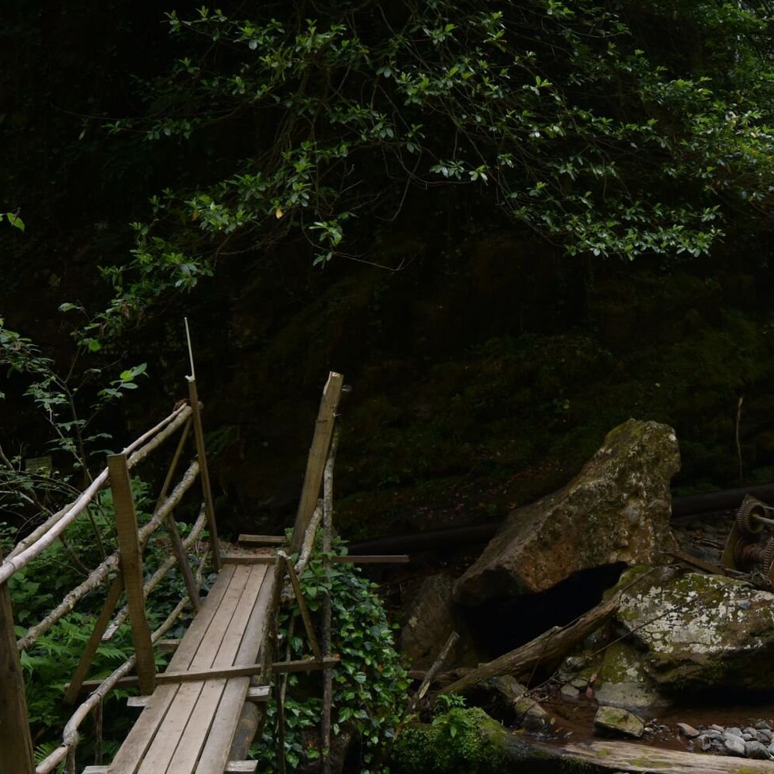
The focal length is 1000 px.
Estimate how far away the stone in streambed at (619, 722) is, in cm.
558.2
